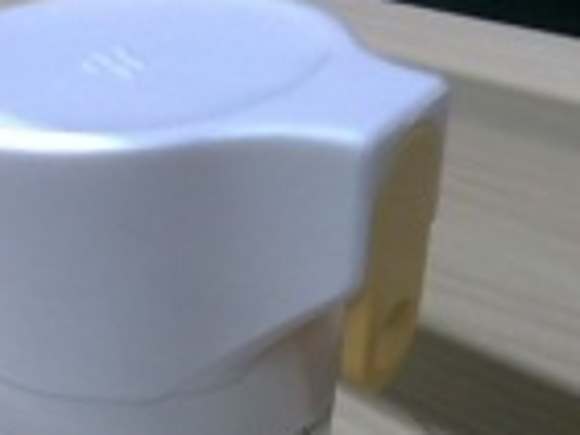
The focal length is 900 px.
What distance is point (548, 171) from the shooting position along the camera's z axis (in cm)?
39.1

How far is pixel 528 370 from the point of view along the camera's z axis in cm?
28.2

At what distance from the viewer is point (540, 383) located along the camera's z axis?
0.908ft

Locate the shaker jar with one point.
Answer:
(155, 366)

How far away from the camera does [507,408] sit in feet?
0.876
